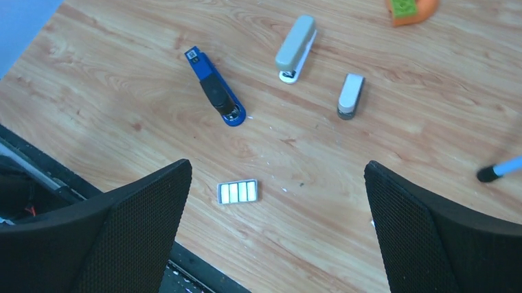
- fingertips to the stapler seen at (225,102) along approach axis: 0.212 m
- the stapler seen at (225,102) left-right relation to gripper: left
